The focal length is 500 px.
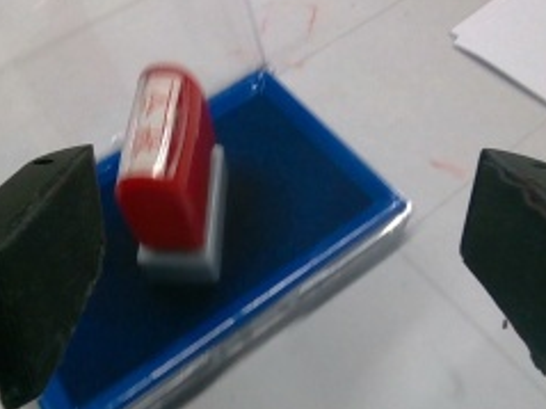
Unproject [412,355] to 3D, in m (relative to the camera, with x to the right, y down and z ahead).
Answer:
(0.045, 0.049, 0.161)

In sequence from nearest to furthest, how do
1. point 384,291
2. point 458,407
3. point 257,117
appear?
point 458,407
point 384,291
point 257,117

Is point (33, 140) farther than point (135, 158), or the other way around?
point (33, 140)

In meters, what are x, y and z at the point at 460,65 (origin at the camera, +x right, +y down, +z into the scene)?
(0.084, -0.062, 0.227)

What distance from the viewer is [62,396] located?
0.466ft

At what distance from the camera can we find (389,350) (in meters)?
0.162

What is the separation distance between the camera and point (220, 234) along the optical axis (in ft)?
0.523

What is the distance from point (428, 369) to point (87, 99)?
0.170 metres

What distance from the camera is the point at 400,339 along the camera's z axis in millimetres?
164

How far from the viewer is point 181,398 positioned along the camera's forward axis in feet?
0.510

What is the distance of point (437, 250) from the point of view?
0.181m

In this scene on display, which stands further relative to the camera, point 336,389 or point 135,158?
point 336,389

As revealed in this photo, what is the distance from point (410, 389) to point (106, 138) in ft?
0.526

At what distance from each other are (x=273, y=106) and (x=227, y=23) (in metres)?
0.064

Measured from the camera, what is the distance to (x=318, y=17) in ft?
0.809

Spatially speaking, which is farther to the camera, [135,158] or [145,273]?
[145,273]

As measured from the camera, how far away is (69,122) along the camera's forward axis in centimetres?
21.1

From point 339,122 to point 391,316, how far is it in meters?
0.086

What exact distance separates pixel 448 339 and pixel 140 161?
114 millimetres

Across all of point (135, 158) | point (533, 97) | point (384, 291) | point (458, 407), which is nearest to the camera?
point (135, 158)

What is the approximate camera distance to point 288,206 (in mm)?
175

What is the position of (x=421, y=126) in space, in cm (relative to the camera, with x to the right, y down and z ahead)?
(6.1, -3.2, 21.0)

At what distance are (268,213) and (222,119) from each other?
47mm
